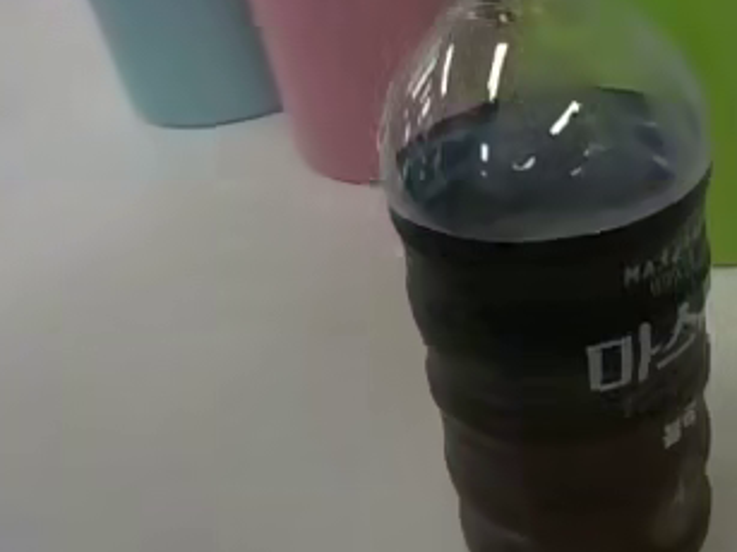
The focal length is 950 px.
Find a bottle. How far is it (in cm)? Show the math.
Location: (546, 186)
Endpoints: (392, 216), (704, 216)
Span in pixels = 704 − 392 = 312 px
Physical span ≈ 6.3 cm
Depth = focal length × physical span ÷ span in pixels = 950 × 6.3 ÷ 312 = 19.2 cm
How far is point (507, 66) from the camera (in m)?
0.173
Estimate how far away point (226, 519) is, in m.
0.297
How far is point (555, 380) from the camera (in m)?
0.195
